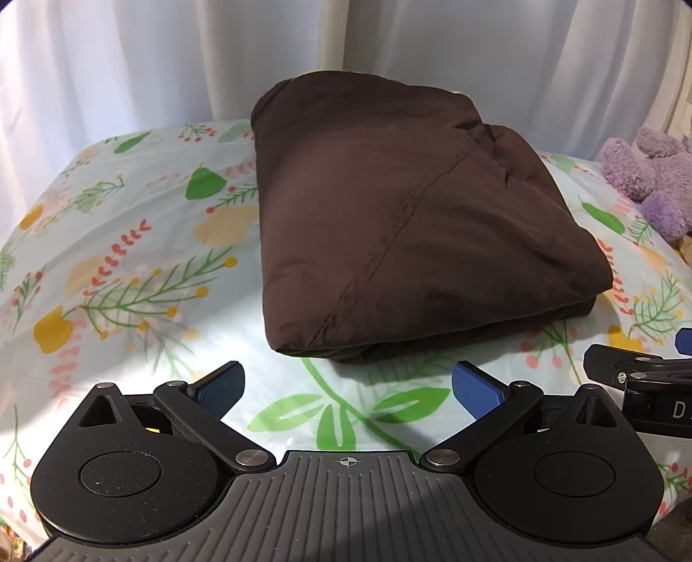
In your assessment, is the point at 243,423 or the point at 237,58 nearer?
the point at 243,423

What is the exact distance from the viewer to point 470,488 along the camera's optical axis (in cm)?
5.0

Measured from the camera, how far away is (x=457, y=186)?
20.7cm

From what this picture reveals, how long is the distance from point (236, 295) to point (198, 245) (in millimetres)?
87

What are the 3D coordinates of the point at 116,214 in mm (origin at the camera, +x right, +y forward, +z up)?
(-322, 346, 92)

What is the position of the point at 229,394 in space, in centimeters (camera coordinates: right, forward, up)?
(-4.6, 10.9, -4.3)

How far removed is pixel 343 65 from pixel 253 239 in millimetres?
396

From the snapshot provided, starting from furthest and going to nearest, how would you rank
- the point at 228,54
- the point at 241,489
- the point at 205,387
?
the point at 228,54
the point at 205,387
the point at 241,489

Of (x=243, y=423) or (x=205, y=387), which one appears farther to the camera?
(x=243, y=423)

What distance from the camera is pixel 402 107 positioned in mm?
293

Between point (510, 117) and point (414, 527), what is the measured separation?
0.724 meters

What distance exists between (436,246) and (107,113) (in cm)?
75.0

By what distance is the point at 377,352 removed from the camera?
23.4cm

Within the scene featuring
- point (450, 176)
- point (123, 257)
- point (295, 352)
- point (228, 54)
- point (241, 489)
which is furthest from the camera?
point (228, 54)

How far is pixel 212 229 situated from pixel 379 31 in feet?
1.481

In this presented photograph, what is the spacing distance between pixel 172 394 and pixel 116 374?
0.684 feet

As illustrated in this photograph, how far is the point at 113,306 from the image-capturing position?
25.5cm

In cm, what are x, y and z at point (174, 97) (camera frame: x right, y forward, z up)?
(-35.9, 49.9, 37.5)

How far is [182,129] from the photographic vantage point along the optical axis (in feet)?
1.632

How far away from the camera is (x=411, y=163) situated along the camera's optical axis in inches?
8.81

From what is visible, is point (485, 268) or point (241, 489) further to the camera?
point (485, 268)

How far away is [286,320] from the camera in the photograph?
17.7 centimetres

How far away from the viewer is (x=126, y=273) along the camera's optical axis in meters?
0.284
